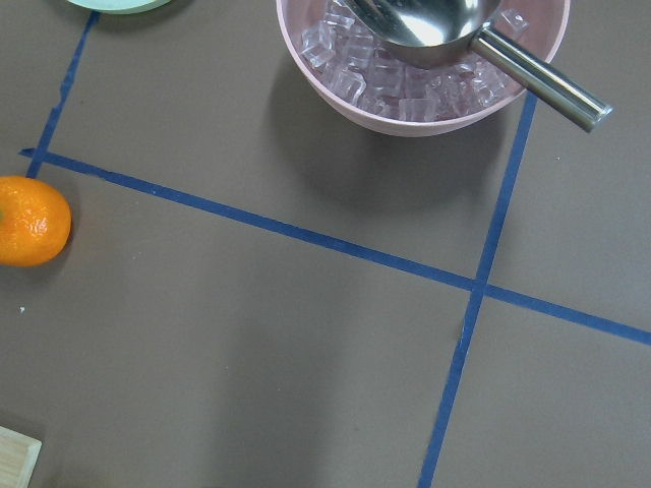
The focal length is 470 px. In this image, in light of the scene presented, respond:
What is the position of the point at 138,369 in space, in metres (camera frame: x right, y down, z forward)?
(-0.156, 0.106, 0.390)

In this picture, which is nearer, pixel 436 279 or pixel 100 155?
pixel 436 279

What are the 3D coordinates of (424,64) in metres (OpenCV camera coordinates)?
(0.068, -0.123, 0.325)

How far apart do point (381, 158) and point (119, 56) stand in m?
0.26

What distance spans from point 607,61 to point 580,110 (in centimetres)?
17.4

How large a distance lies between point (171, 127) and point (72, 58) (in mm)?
117

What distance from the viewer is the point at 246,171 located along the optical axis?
16.02 inches

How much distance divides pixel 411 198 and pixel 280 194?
111mm

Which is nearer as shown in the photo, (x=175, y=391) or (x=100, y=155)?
(x=175, y=391)

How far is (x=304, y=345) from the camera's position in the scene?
386mm

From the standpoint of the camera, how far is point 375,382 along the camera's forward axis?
0.38 meters

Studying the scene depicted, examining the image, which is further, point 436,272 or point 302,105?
point 302,105

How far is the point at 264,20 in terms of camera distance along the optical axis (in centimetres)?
42.4

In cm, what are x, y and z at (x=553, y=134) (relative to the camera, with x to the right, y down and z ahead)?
(19.2, -9.1, 39.8)

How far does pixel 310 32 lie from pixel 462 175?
169 mm

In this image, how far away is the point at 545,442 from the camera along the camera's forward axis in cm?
36.7

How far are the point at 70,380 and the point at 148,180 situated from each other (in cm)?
18.0

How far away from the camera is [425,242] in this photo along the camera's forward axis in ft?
1.28

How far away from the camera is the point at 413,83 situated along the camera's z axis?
1.161ft

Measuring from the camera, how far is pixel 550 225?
1.273 ft

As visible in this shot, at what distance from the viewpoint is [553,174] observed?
0.39 metres
